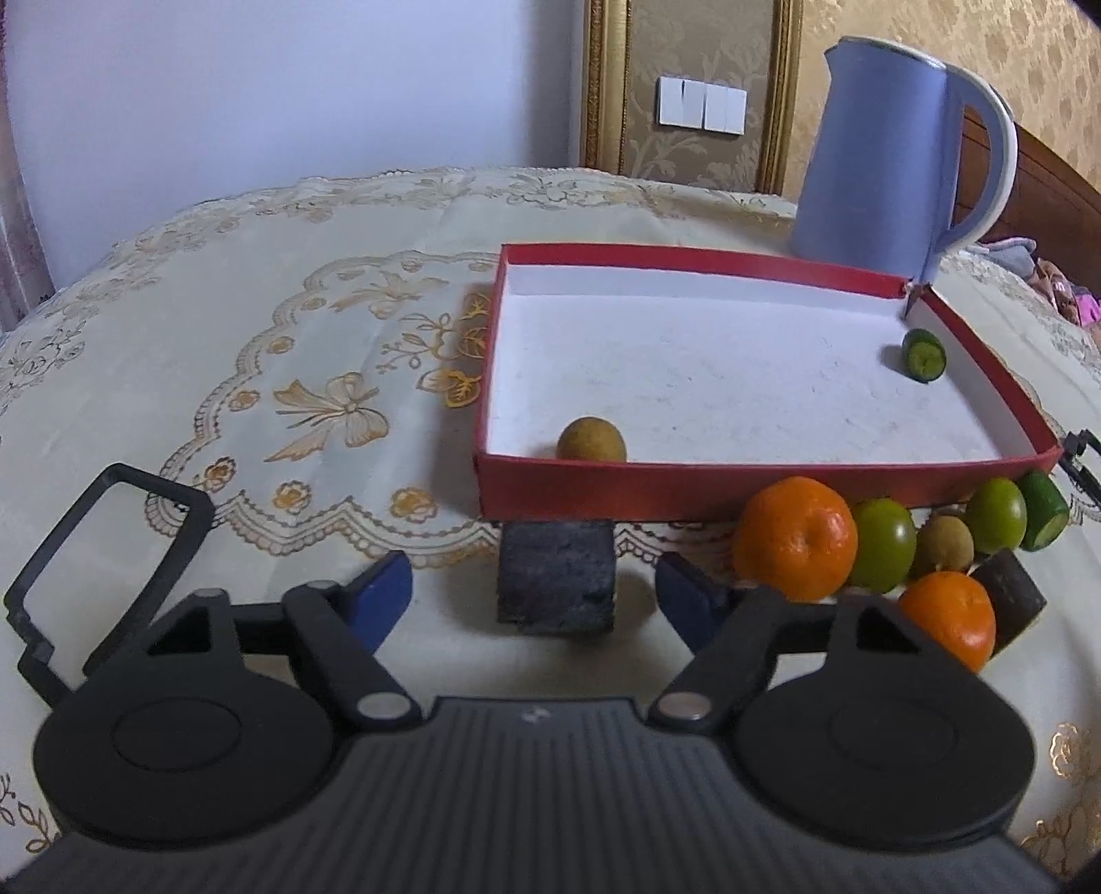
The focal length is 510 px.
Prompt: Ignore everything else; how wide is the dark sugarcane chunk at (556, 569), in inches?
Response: about 1.2 inches

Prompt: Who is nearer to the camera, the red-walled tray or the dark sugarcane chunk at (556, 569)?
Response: the dark sugarcane chunk

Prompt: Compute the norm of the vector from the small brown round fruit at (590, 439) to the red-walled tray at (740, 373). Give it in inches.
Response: about 4.7 inches

